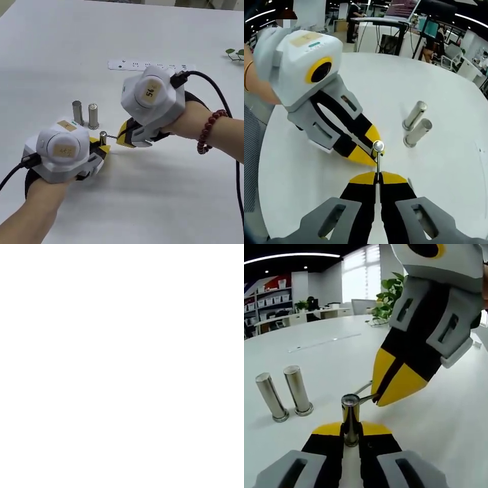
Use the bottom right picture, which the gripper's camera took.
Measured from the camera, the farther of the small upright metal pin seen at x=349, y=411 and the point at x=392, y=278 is the point at x=392, y=278.
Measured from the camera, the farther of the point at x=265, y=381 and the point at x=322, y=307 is the point at x=322, y=307.
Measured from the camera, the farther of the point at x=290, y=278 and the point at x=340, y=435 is the point at x=290, y=278.
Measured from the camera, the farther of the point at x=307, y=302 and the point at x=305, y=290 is the point at x=305, y=290.
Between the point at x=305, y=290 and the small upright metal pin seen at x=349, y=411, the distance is 590cm.
